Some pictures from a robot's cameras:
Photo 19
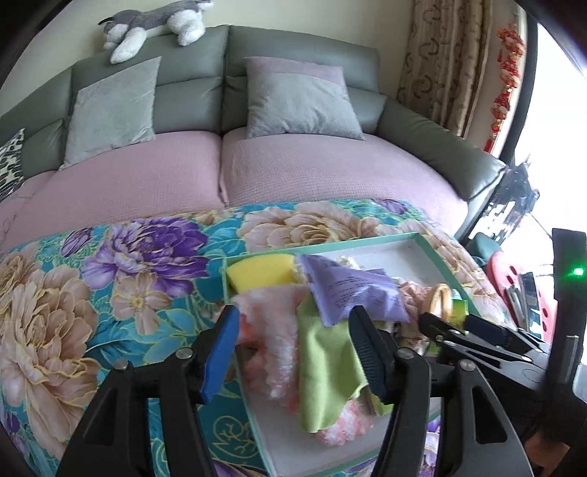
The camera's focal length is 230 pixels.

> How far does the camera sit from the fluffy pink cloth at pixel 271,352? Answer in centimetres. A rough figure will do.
14
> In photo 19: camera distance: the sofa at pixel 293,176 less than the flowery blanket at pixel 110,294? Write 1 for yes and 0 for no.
0
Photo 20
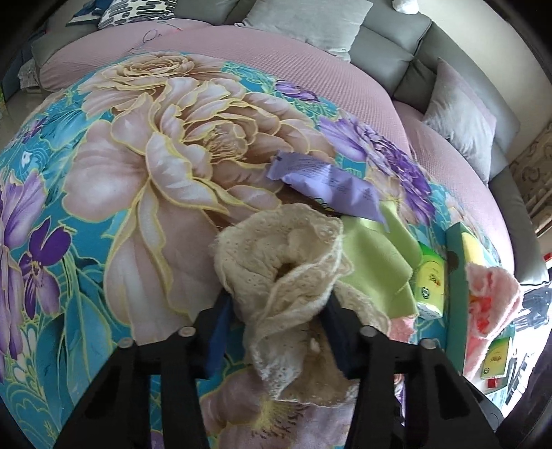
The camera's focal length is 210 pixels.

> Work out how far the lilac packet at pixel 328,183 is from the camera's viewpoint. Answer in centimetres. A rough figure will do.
15
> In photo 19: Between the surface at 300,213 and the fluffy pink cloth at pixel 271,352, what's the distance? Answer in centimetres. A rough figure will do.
26
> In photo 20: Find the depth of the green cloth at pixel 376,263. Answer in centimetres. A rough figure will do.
13
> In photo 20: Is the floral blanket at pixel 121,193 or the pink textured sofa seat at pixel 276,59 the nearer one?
floral blanket
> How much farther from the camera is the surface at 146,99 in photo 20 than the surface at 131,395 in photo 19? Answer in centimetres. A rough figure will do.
11
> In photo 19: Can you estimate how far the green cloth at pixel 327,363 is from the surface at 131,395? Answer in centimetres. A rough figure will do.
13
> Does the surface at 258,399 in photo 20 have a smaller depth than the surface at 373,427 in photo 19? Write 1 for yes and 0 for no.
1
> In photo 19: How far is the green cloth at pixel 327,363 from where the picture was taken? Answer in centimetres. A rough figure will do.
15
